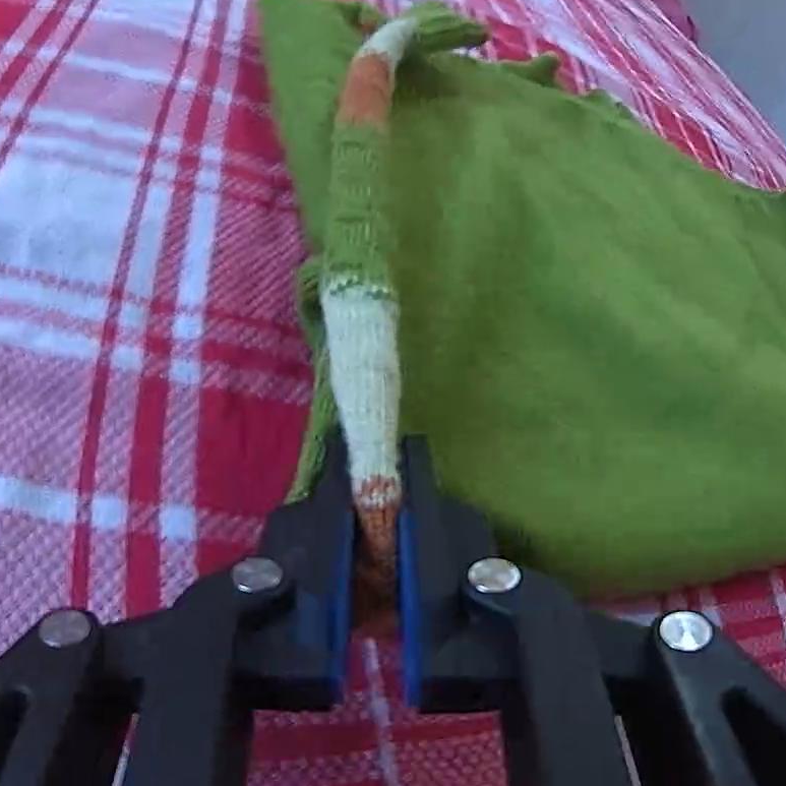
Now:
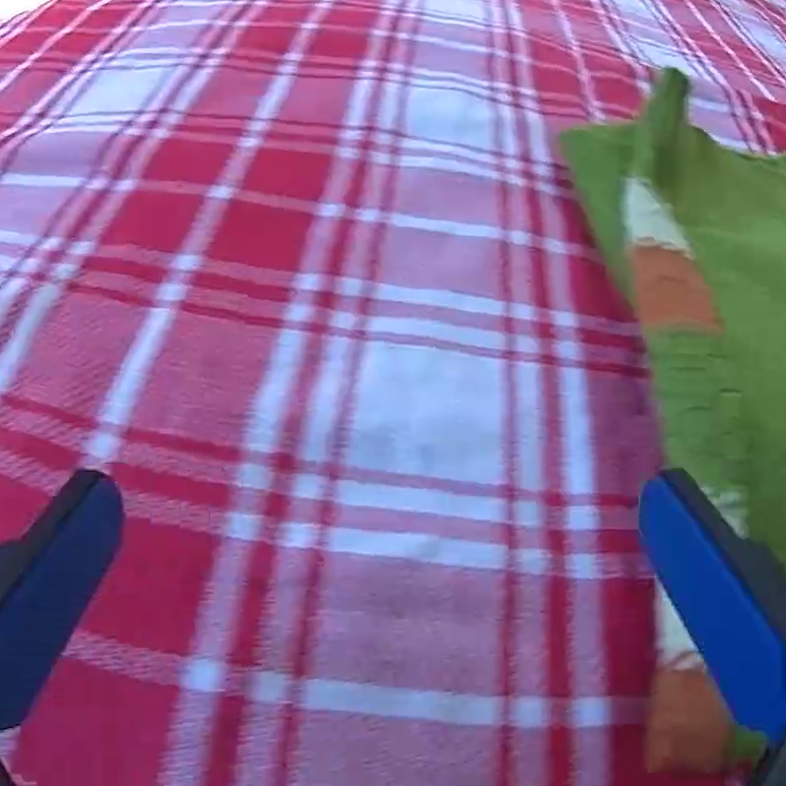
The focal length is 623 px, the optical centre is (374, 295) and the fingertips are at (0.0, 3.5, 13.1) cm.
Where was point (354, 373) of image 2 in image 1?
out of view
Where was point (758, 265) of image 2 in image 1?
[437, 133]
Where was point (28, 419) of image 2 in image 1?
out of view
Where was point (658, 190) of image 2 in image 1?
[339, 53]
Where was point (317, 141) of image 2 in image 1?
out of view
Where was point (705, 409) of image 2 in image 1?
[335, 227]
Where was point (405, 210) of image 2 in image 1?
[81, 53]
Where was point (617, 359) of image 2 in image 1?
[259, 193]
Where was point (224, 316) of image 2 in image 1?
out of view
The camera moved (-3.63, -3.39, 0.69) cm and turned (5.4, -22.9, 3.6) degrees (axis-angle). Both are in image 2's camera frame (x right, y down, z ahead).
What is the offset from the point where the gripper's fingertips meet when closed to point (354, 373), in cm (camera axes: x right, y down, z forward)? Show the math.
In image 1: out of view, so can't triangulate
Estimated depth ~ 17.3 cm
Right of the camera = (x - centre x) * depth / focal length = (354 - 374) * 17.3 / 623 = -0.6 cm
Down from the camera = (y - centre y) * depth / focal length = (373 - 295) * 17.3 / 623 = 2.2 cm
From the fingertips = (right, down, depth) - fingertips = (-0.6, 2.2, 17.3) - (0.0, 3.5, 13.1) = (-0.6, -1.3, 4.2) cm
Would the fingertips close on that exact spot? no
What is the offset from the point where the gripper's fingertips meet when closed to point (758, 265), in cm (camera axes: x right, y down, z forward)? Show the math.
In image 1: (437, 133)
Lens distortion: large, but it has little effect on this depth
Without the rotation = (437, 133) rotated by (-5.4, 22.9, -3.6) degrees = (700, 166)
Disparity in y = 166 - 265 = -99 px
Pixels from centre = 166 - 295 = -129 px
Depth = (focal length * move down - pixels from centre * move ahead) / disparity = (623 * (-3.39) - (-129) * 0.69) / (-99) = (-2111.97 - (-89.01)) / (-99) = -2022.96 / (-99) = 20.4 cm
Right of the camera ~ 14.6 cm
Down from the camera ~ -1.1 cm
From the fingertips = (right, down, depth) - fingertips = (14.6, -1.1, 20.4) - (0.0, 3.5, 13.1) = (14.6, -4.6, 7.3) cm
Would the fingertips close on that exact spot? no
